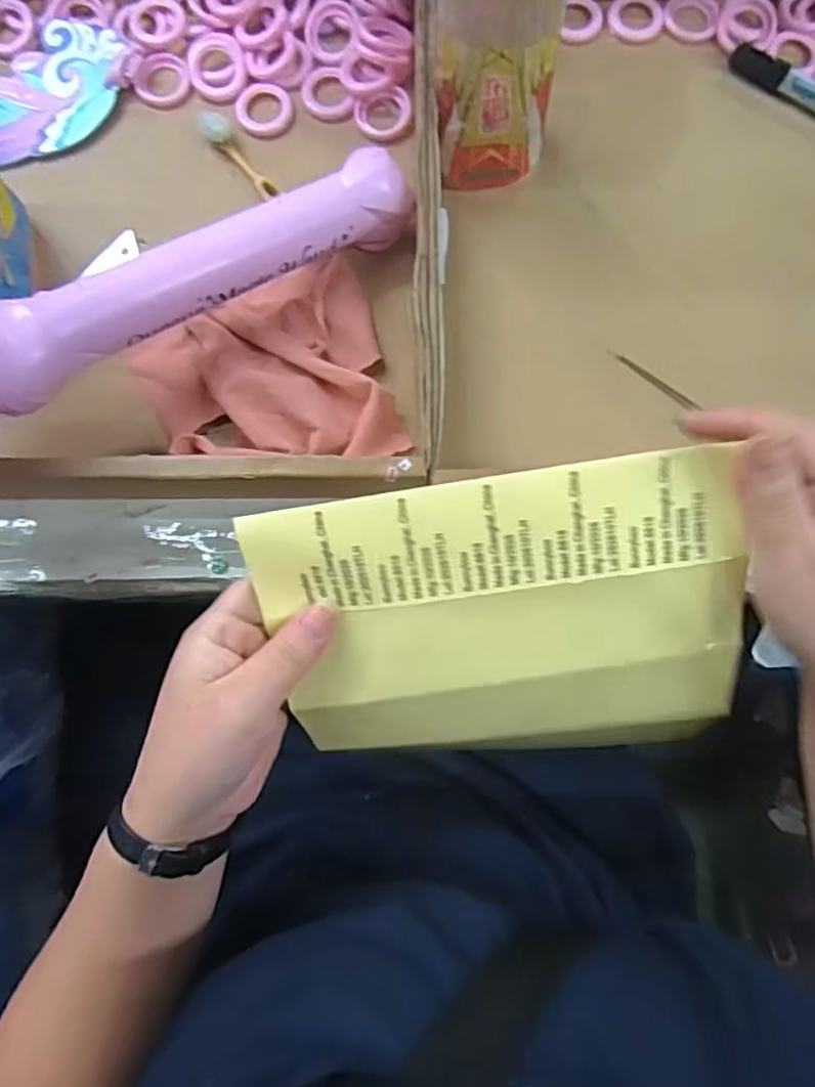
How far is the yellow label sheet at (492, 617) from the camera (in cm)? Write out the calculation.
Edges: (264, 627), (746, 552)
Physical size: about 22.2 cm
Apparent size = sqrt((746 - 264)^2 + (627 - 552)^2) = 488 px
Focal length: about 640 px
Depth = focal length * physical size / apparent size = 640 * 22.2 / 488 = 29.1 cm
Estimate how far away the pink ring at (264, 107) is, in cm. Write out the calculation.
Edges: (234, 110), (294, 110)
Physical size: about 4.0 cm
Apparent size = 294 - 234 = 60 px
Depth = focal length * physical size / apparent size = 640 * 4.0 / 60 = 42.7 cm
